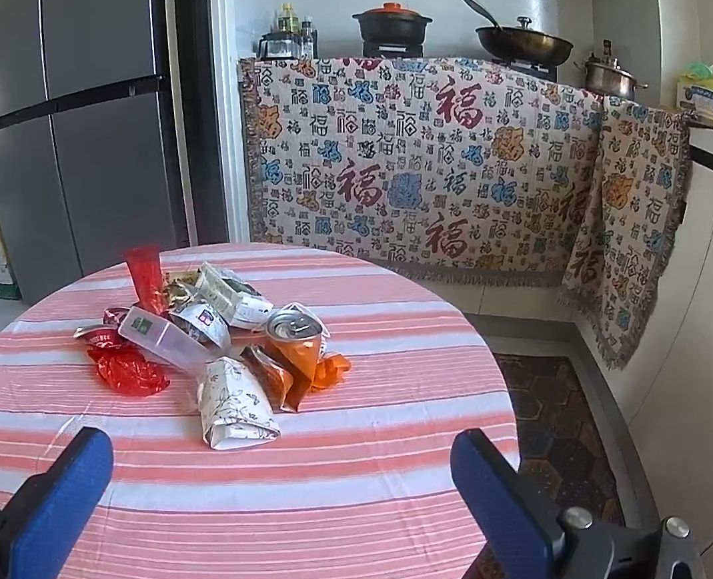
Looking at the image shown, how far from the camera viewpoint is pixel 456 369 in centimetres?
44.9

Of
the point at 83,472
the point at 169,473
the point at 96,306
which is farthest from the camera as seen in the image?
the point at 96,306

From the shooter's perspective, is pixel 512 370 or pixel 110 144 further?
pixel 512 370

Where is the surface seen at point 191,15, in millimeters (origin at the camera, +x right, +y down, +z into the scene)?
(-368, -686, 797)

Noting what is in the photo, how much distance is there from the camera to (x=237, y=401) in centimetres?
33.6

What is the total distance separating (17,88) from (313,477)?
1.422 m

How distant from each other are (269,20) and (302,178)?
63.3cm

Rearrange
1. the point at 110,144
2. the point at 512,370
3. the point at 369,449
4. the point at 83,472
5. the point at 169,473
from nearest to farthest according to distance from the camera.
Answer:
the point at 83,472 < the point at 169,473 < the point at 369,449 < the point at 110,144 < the point at 512,370

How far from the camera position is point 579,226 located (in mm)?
1060

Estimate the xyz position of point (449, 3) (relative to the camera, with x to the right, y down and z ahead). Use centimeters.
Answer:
(41.2, -108.7, 128.9)

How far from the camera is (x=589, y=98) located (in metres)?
0.872

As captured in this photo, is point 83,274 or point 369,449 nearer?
point 369,449

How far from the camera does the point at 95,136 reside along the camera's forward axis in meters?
0.966

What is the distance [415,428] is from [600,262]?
2.986 feet

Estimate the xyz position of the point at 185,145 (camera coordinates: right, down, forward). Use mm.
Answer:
(-435, -387, 978)

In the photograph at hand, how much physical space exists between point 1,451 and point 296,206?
933 mm

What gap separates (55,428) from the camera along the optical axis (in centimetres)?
30.9

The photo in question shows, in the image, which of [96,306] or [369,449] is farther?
[96,306]

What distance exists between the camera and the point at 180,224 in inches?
43.70

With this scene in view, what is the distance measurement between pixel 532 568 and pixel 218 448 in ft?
1.028

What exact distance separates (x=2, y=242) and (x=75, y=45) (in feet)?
2.950

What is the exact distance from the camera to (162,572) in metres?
0.218

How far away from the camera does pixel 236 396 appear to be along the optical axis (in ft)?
1.120
